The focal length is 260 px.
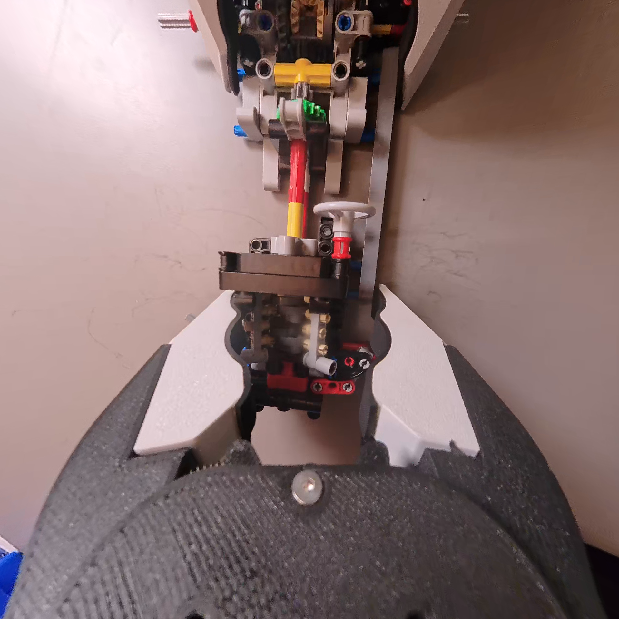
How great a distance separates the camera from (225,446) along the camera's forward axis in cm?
6.9

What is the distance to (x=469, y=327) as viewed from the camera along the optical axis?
15.6 centimetres

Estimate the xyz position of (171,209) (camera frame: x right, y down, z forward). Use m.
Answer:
(-0.081, -0.058, 0.151)

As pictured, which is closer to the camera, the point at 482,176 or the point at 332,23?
the point at 332,23

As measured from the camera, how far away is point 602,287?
0.146 m

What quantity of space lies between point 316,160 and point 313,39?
46 mm

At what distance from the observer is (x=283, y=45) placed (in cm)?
11.3

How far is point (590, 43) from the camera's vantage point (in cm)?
12.2

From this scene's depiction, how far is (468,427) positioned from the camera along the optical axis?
2.56 inches

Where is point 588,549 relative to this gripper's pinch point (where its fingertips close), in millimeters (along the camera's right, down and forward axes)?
(195, 182, 29)

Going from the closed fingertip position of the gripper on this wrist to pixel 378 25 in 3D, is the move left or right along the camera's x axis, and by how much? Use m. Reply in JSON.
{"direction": "right", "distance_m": 0.030}

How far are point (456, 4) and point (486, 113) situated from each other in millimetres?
56

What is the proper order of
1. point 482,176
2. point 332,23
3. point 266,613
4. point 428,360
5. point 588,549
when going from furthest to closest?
1. point 588,549
2. point 482,176
3. point 332,23
4. point 428,360
5. point 266,613

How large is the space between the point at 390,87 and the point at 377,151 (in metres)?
0.028

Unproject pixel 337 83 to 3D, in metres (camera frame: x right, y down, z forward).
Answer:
(0.012, -0.097, 0.111)

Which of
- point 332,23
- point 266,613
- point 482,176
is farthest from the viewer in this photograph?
point 482,176

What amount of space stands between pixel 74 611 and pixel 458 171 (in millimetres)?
190

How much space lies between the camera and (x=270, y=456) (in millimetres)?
185

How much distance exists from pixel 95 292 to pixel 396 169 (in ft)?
0.642

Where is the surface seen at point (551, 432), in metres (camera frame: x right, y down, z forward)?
(0.156, 0.079, 0.167)

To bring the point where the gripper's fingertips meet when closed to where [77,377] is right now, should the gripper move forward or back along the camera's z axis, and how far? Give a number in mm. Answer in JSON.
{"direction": "forward", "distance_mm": 27}

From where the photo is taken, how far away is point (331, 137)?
12.6cm

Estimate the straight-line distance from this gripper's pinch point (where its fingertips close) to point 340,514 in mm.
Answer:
118

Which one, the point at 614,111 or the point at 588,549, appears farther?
the point at 588,549

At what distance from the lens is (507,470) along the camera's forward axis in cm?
5.7

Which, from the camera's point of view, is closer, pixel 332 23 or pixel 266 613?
pixel 266 613

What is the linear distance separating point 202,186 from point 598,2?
206mm
